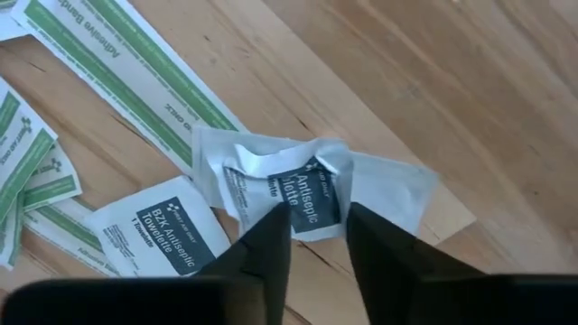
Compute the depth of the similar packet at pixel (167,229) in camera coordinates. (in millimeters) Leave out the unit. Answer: 131
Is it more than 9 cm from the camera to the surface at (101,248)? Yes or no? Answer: Yes.
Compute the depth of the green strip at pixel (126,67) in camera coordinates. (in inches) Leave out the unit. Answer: 4.2
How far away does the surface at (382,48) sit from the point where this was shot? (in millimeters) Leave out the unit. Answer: 91
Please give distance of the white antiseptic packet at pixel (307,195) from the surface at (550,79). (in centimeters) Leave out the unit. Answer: 8.3
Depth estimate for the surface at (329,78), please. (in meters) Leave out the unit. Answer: 0.097
